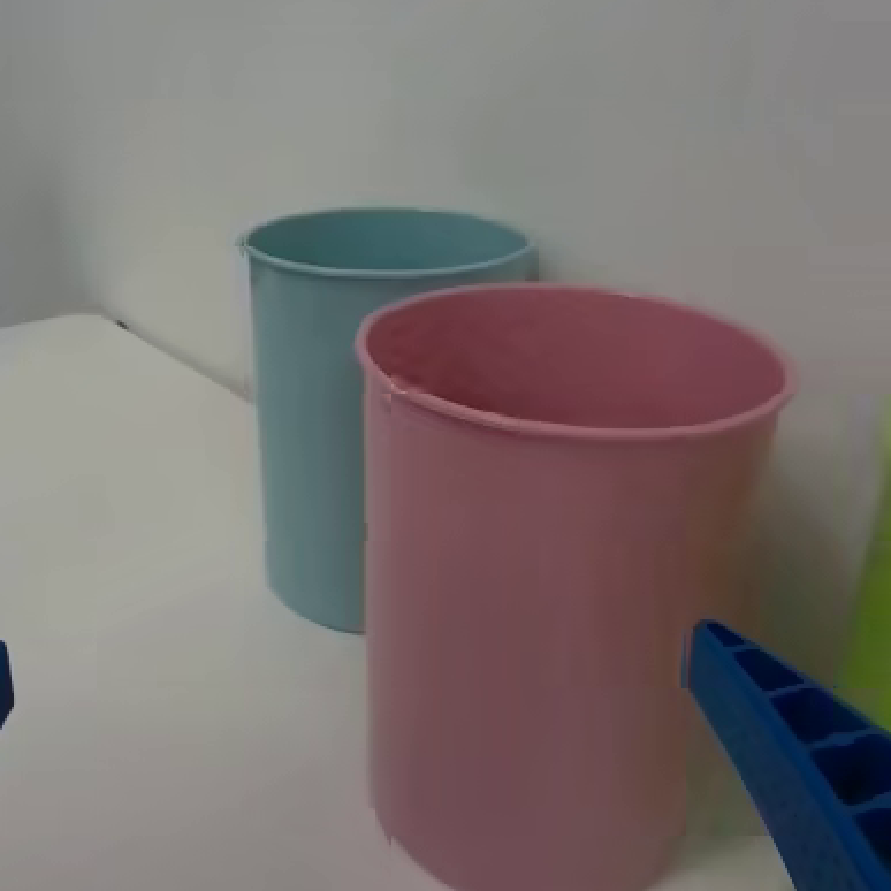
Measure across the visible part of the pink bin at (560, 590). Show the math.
Real size ≈ 26.8 cm
Edges: (447, 885), (593, 288)
Size in pixels = √((593 − 447)² + (885 − 288)²) = 615 px
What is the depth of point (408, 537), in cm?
32.9
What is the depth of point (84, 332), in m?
1.037
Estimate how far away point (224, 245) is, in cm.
82.9
